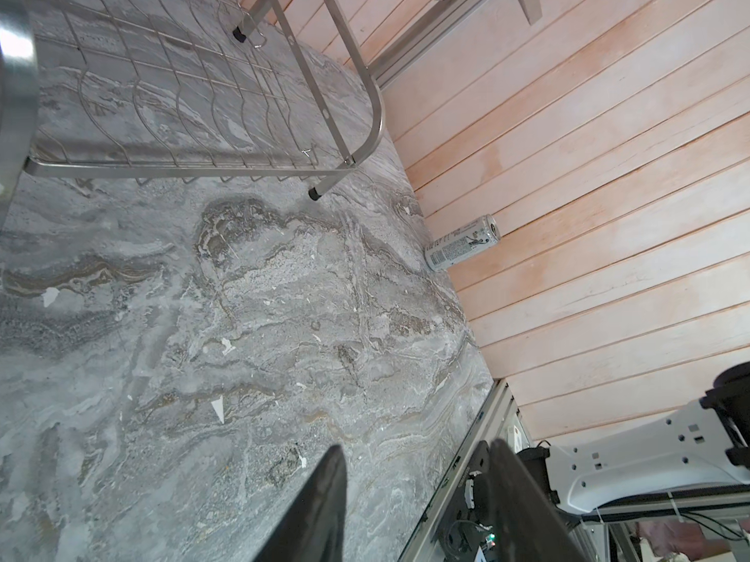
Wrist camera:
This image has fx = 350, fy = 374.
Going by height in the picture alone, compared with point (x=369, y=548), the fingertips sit higher.
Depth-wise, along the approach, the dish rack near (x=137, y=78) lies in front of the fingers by 12 inches.
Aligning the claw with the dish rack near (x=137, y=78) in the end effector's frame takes 10 inches left and 3 inches up.
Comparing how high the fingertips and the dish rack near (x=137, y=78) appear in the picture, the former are lower.
